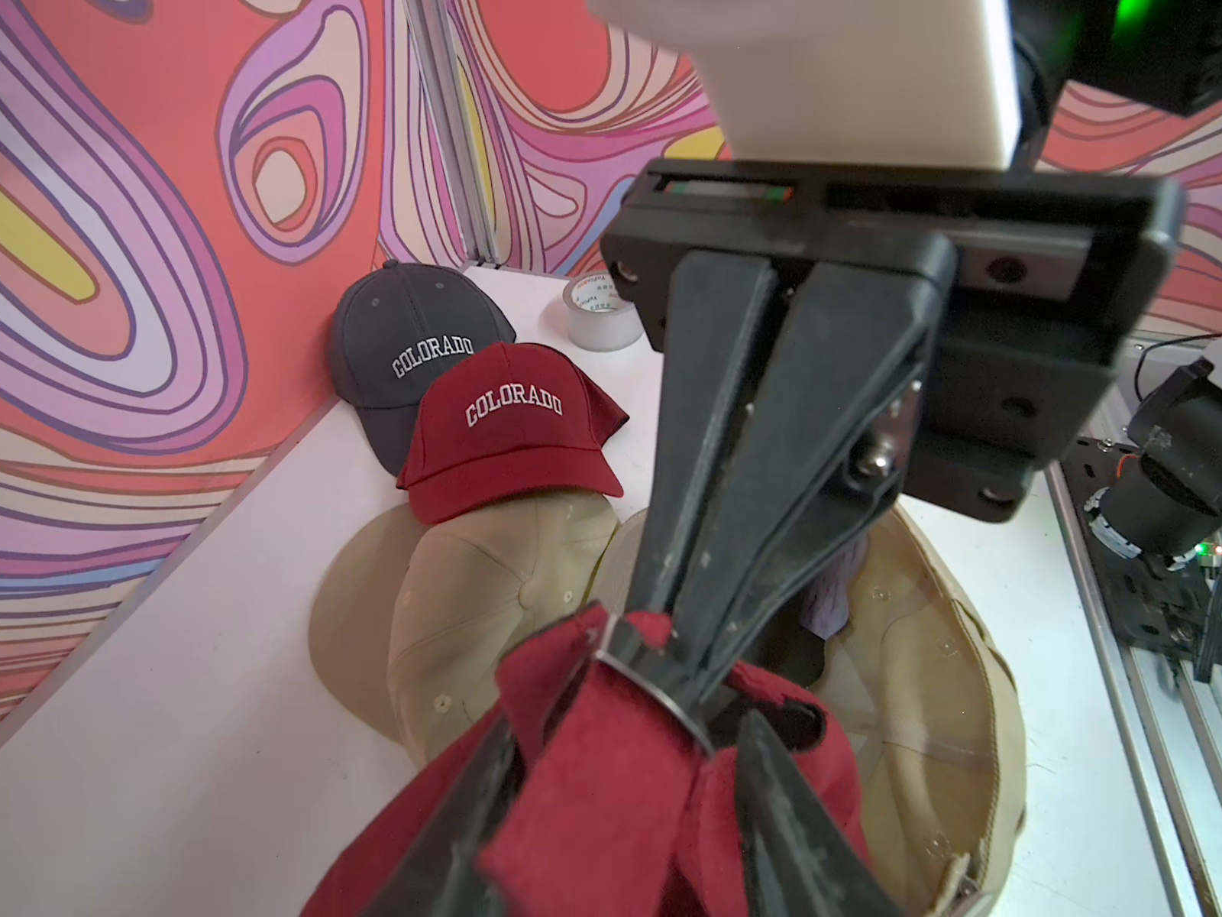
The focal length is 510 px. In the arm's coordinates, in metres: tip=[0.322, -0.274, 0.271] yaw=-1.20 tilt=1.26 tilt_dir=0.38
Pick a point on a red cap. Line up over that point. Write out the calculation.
Red cap: at (514, 425)
Where the gripper would land: (641, 916)
Gap right in the picture ≈ -0.096 m
Gap up in the picture ≈ 0.273 m
Picture right, in the arm's axes = (cos(yaw), sin(yaw)) = (cos(-1.20), sin(-1.20)) = (0.362, -0.932)
Picture up, in the arm's axes = (-sin(yaw), cos(yaw)) = (0.932, 0.362)
Move = gap right × picture right + gap up × picture up = -0.096 × (0.362, -0.932) + 0.273 × (0.932, 0.362) = (0.220, 0.188) m
New position = tip + move = (0.322, -0.274) + (0.220, 0.188) = (0.542, -0.086) m
Distance to move = √(0.220² + 0.188²) = 0.289 m
Lined up already (within 0.02 m)? 0.289 ≥ 0.02, so no
